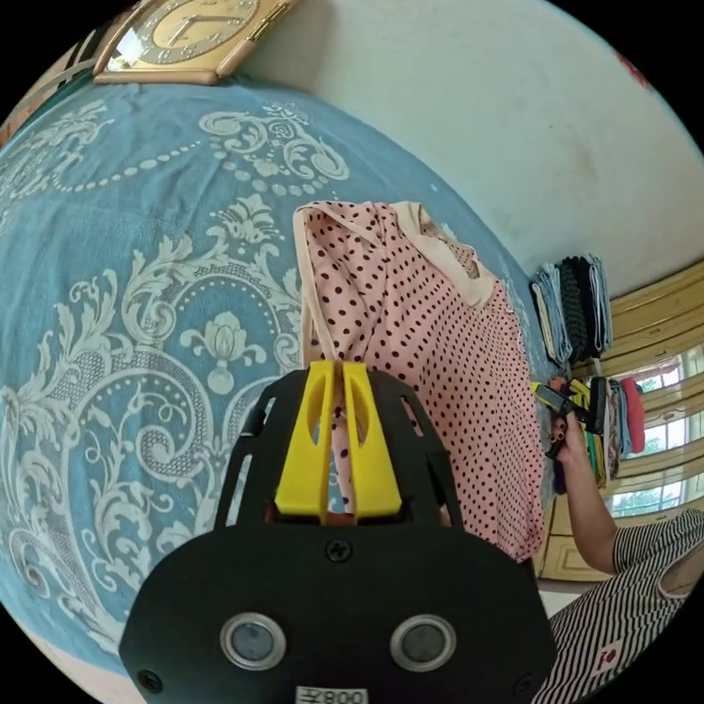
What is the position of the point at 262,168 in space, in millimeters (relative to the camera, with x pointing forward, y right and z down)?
(209, -95, -207)

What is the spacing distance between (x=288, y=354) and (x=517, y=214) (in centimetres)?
90.3

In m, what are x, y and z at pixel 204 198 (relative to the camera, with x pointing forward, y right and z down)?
(0.162, -0.128, -0.142)

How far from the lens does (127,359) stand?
0.105 m

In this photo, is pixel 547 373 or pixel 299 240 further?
pixel 547 373

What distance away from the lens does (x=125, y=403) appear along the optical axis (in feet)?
0.321

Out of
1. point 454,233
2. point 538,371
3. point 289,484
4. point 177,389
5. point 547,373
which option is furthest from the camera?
point 547,373

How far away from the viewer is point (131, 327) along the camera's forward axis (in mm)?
110

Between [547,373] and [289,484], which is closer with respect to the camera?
[289,484]

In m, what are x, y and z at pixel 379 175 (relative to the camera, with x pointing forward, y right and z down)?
(0.339, 0.050, -0.298)

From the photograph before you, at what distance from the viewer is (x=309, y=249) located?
0.196 m

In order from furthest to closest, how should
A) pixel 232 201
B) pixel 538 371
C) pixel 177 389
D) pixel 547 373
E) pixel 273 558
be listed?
1. pixel 547 373
2. pixel 538 371
3. pixel 232 201
4. pixel 177 389
5. pixel 273 558

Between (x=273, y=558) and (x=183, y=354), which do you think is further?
(x=183, y=354)

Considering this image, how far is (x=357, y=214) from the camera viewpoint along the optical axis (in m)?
0.250

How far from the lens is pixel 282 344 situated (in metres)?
0.170

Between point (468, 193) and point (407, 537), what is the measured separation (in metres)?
0.836

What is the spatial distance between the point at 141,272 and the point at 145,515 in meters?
0.160

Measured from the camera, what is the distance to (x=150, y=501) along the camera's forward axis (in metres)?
0.088

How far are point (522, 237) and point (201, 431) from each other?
1.070m

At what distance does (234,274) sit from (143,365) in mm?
93

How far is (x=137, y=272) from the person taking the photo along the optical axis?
0.390 feet

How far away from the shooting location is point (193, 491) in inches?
4.14

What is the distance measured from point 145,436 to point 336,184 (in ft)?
1.087
